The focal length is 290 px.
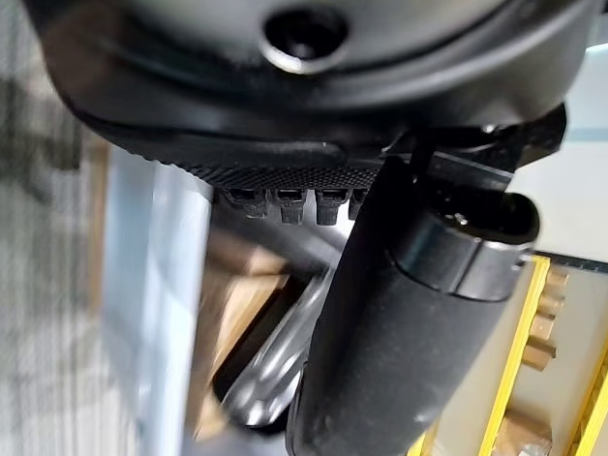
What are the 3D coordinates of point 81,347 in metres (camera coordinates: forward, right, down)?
(0.557, -0.410, 0.221)

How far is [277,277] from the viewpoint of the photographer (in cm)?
31.1

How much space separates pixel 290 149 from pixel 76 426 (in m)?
0.783

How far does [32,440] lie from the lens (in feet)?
1.708

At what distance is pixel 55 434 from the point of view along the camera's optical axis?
1.798ft

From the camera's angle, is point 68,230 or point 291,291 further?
point 68,230

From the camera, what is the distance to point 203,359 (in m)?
0.313

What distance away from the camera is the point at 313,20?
0.147ft

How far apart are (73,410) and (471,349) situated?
2.498 ft

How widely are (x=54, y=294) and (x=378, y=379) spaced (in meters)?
0.632

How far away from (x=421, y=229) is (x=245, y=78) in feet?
0.130

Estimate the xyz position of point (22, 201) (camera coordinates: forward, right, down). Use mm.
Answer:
(466, -424, -39)

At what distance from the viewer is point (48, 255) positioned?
499 mm

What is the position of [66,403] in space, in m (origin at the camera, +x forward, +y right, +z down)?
(0.554, -0.442, 0.327)

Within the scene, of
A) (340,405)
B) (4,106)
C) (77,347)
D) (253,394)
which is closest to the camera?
(340,405)

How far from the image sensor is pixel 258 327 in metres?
0.320

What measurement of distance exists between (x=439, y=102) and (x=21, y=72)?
609 mm

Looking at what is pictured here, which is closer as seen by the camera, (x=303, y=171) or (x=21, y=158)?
(x=303, y=171)

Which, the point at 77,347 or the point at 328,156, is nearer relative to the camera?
the point at 328,156

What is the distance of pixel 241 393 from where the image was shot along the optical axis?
30.3 centimetres

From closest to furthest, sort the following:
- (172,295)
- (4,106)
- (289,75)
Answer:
(289,75), (172,295), (4,106)

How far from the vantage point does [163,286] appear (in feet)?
0.551

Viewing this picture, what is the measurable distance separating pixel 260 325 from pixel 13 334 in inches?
17.81
